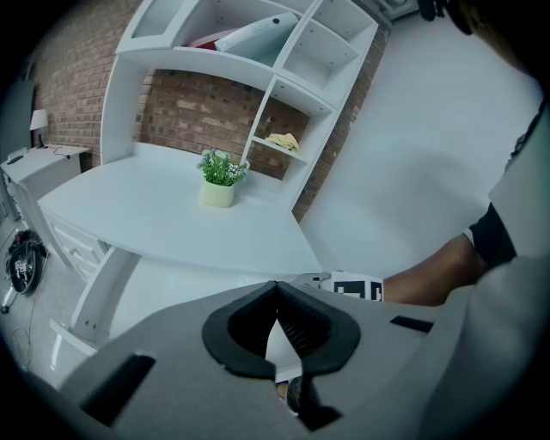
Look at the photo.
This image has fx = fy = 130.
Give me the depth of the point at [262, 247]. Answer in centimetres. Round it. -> The camera sees the point at [262, 247] at a depth of 36 cm.
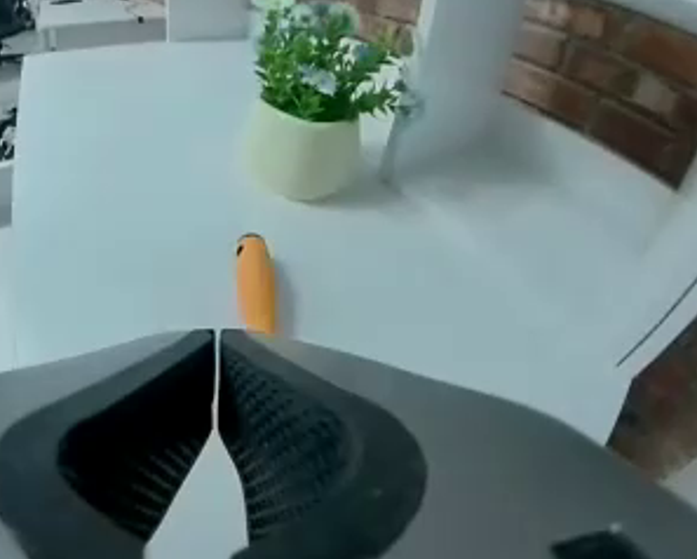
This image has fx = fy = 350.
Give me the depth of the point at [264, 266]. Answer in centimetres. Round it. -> The camera sees the point at [264, 266] at a depth of 24 cm.
